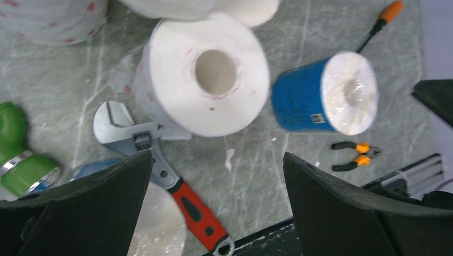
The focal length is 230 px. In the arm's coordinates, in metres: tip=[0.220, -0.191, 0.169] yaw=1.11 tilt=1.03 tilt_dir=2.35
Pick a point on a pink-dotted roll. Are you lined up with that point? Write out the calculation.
Pink-dotted roll: at (205, 74)
Going straight down, the gripper lands at: (160, 149)
Offset right in the picture: about 0.010 m
Offset up in the picture: about 0.067 m
Picture right, in the arm's axes = (cos(yaw), sin(yaw)) = (cos(1.11), sin(1.11)) = (0.445, 0.896)
Picture up, in the arm's axes = (-sin(yaw), cos(yaw)) = (-0.896, 0.445)
Move = offset right * picture right + offset up * picture up = 0.010 * (0.445, 0.896) + 0.067 * (-0.896, 0.445) = (-0.056, 0.039) m
Goal = tip + move = (0.220, -0.191) + (-0.056, 0.039) = (0.164, -0.152) m
Distance to move = sqrt((-0.056)^2 + 0.039^2) = 0.068 m
Lined up (within 0.02 m)? 0.068 >= 0.02, so no
